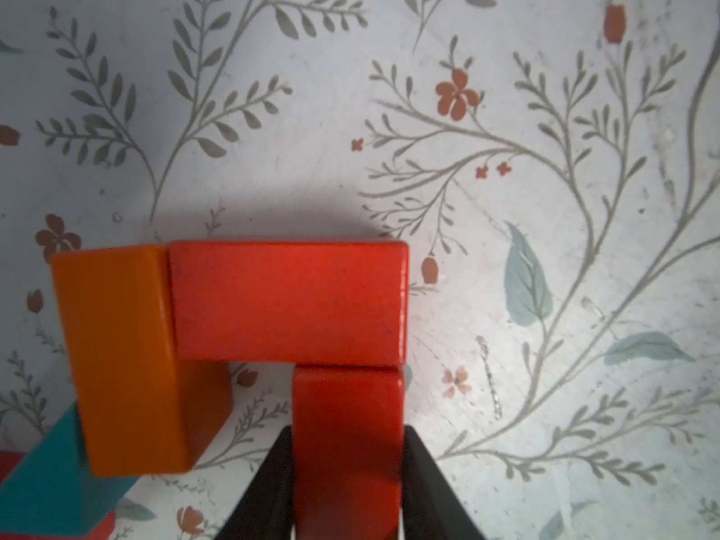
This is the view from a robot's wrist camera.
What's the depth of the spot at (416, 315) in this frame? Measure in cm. 10.3
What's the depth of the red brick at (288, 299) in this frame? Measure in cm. 7.3
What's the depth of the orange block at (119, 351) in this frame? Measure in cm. 7.6
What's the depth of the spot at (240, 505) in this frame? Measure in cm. 6.4
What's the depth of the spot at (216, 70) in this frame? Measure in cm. 9.3
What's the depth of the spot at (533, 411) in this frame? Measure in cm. 10.8
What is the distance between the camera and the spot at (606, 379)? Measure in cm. 10.6
